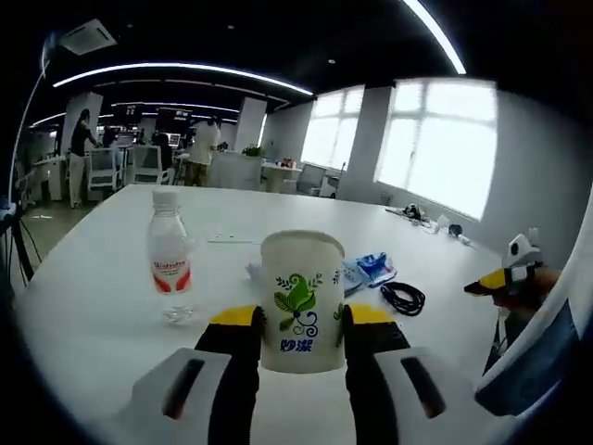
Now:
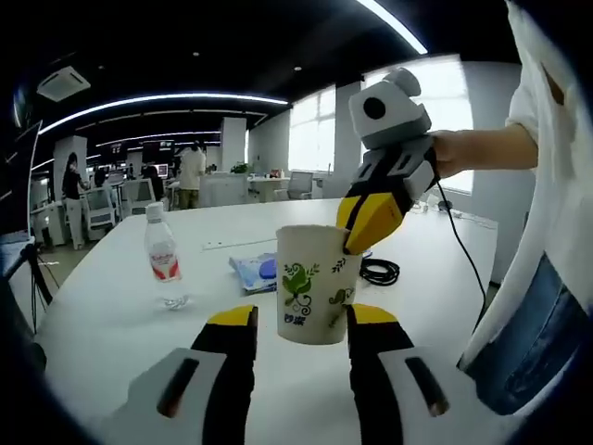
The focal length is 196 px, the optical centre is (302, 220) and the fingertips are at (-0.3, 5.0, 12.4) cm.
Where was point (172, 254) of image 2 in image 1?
[184, 262]
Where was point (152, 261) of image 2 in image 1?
[154, 268]
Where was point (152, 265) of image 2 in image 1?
[154, 273]
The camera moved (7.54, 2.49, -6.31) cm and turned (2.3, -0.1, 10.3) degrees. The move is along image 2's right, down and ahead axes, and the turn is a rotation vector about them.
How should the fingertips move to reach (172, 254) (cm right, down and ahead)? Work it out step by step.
Match in image 1: (184, 262)
Lens distortion: large, but it has little effect on this depth
Corrected for the turn = (184, 262) rotated by (-2.3, 0.1, -10.3) degrees = (193, 291)
Parallax in y = 291 - 254 = 37 px
Pixels from centre = 291 - 220 = 71 px
Depth = (focal length × move down - pixels from centre × move ahead) / parallax = (196 × 2.49 - 71 × (-6.31)) / 37 = (488.04 - (-448.01)) / 37 = 936.05 / 37 = 25.3 cm
Right of the camera ≈ -20.3 cm
Down from the camera ≈ 5.3 cm
From the fingertips = (right, down, depth) - fingertips = (-20.3, 5.3, 25.3) - (-0.3, 5.0, 12.4) = (-20.0, 0.3, 12.9) cm
Would the fingertips close on that exact spot? no
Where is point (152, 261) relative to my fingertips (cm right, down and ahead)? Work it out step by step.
Match in image 1: (154, 268)
Lens distortion: too large to triangulate
Depth by eye ≈ 22.4 cm
Right of the camera ≈ -22.5 cm
Down from the camera ≈ 6.2 cm
From the fingertips = (right, down, depth) - fingertips = (-22.5, 6.2, 22.4) - (-0.3, 5.0, 12.4) = (-22.2, 1.2, 10.0) cm
Would the fingertips close on that exact spot? no
